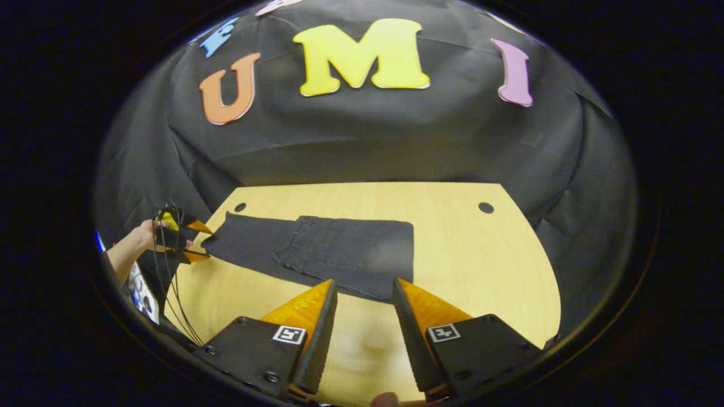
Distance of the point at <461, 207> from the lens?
Approx. 0.502 m

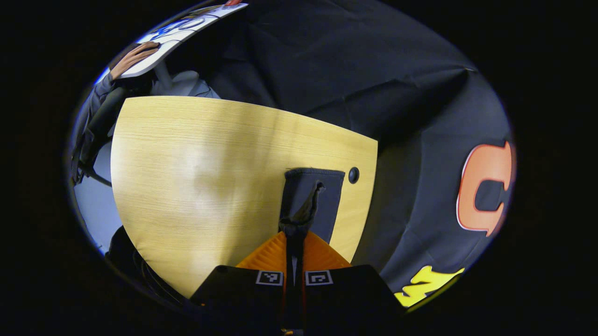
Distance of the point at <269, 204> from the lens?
Approx. 0.309 m

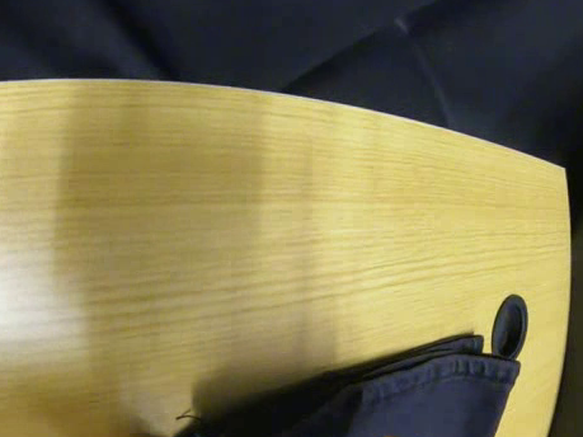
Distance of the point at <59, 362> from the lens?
Approx. 0.118 m

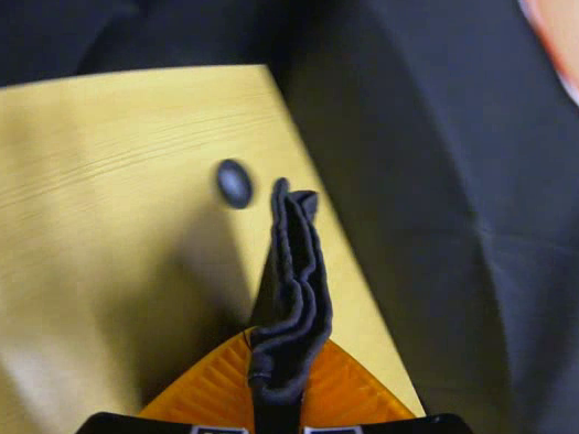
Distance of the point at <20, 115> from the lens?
Approx. 0.219 m

